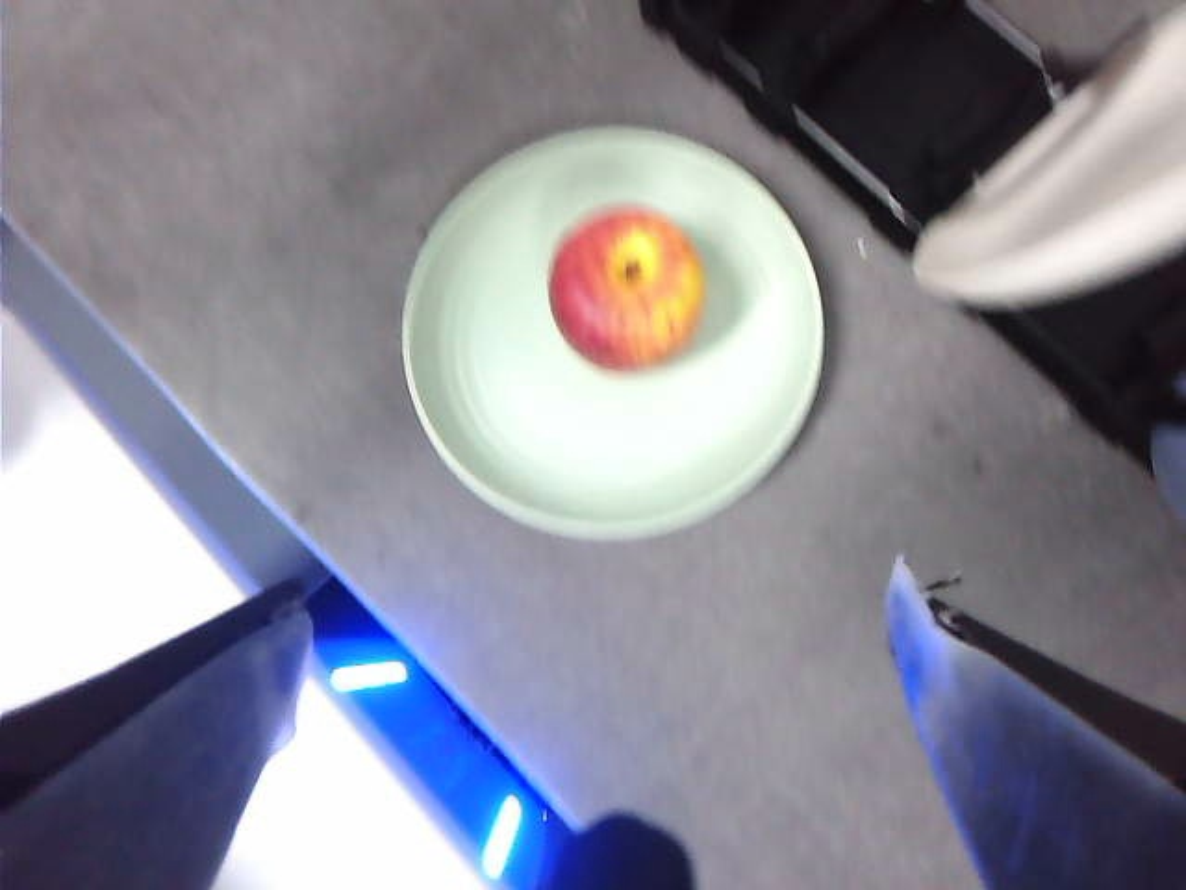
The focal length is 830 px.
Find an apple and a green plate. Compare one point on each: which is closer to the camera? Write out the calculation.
Apple: pixel (627, 273), depth: about 35.9 cm
Green plate: pixel (569, 445), depth: about 41.2 cm
Compare the depths: 35.9 < 41.2
Closer to the camera: apple
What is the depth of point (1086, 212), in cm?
25.7
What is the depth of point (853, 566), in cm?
39.8
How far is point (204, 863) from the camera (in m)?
0.055
